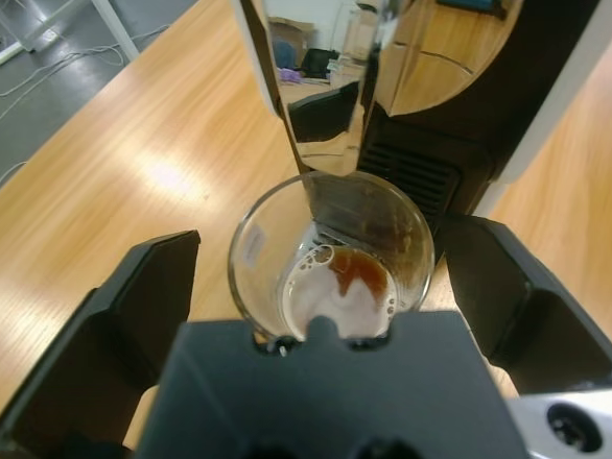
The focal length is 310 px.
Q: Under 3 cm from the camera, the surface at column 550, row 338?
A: No.
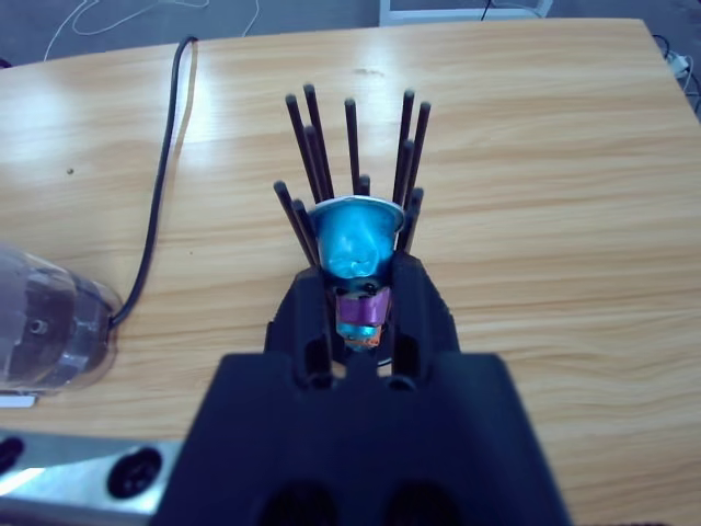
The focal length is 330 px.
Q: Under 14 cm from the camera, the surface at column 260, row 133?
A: No.
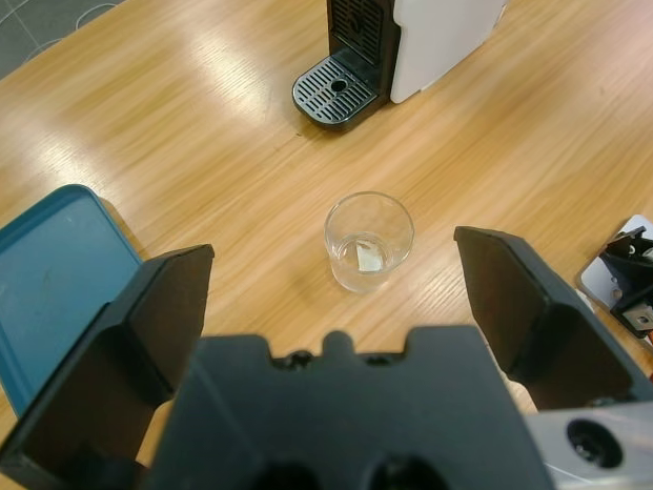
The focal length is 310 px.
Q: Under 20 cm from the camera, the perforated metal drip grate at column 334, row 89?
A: No.
